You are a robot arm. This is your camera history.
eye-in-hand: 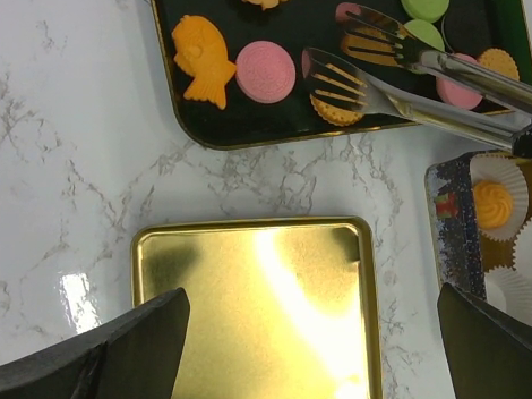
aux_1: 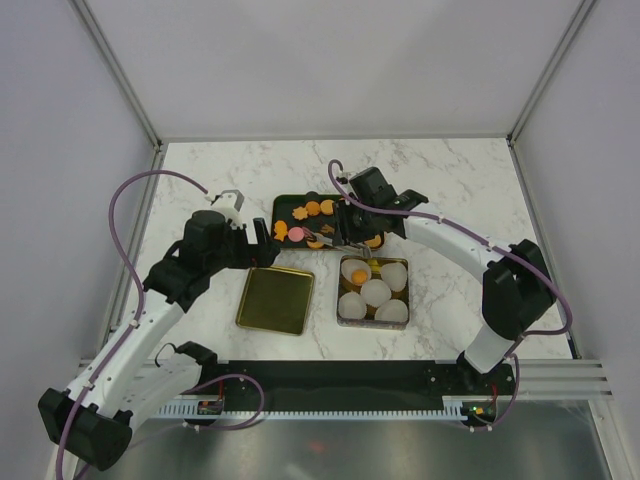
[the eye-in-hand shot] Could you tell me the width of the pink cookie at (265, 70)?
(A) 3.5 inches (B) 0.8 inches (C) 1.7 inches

(C) 1.7 inches

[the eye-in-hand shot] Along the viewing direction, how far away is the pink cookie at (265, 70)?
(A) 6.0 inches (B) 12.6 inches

(B) 12.6 inches

